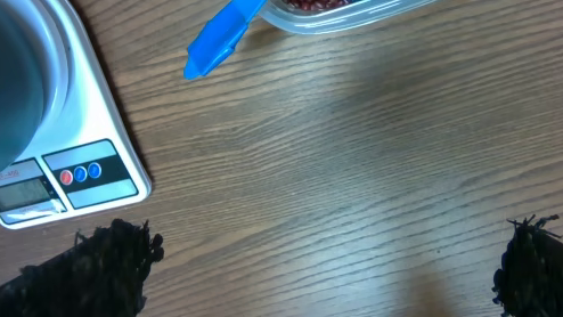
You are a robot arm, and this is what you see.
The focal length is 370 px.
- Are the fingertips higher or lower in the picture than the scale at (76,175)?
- Lower.
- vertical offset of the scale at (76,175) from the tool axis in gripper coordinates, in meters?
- Down by 0.108 meters.
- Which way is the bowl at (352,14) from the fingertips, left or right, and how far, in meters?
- Right by 0.012 meters.
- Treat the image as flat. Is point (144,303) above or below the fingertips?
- Below.
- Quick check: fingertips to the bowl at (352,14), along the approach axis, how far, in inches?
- Approximately 5.5 inches.
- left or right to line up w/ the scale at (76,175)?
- Left.
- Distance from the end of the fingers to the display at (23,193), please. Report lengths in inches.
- Approximately 13.9 inches.
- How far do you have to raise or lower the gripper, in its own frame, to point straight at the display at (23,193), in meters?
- Down by 0.128 meters.
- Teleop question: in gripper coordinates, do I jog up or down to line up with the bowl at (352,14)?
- Up.
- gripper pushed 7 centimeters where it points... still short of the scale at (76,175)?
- Yes.
